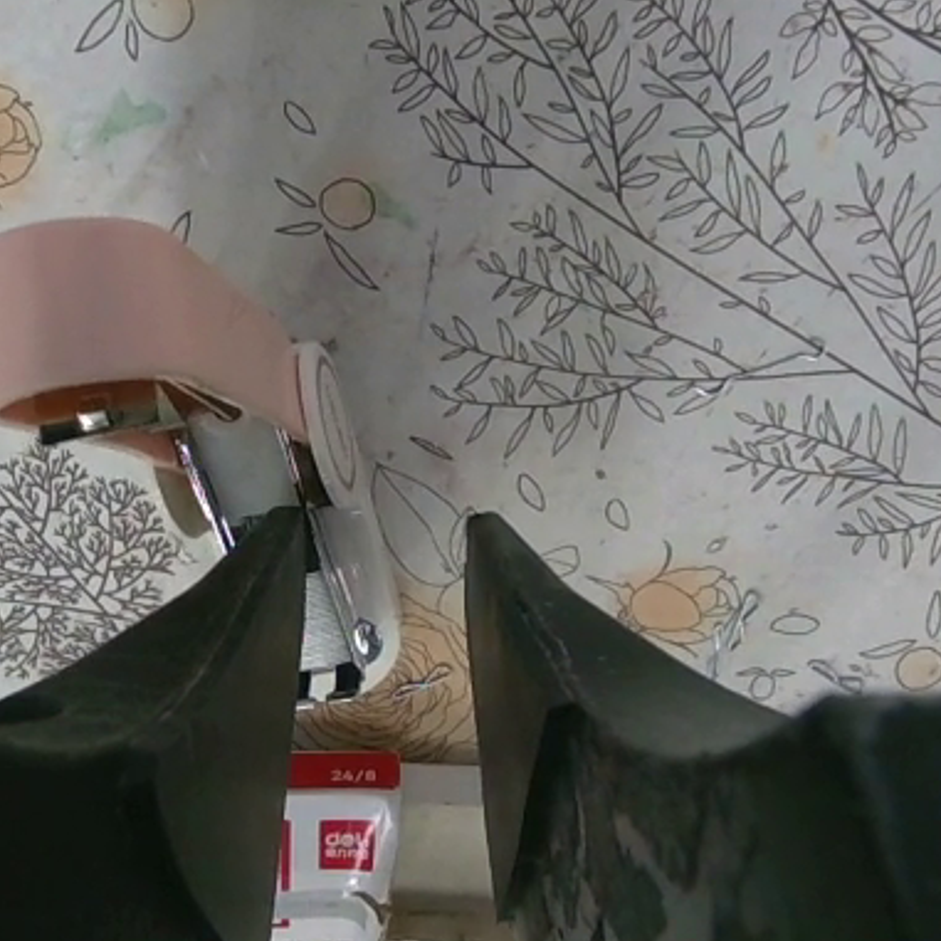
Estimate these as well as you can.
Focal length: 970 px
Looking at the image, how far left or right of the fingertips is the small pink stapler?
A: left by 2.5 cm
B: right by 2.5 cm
A
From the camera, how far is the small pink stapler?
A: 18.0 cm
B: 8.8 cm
B
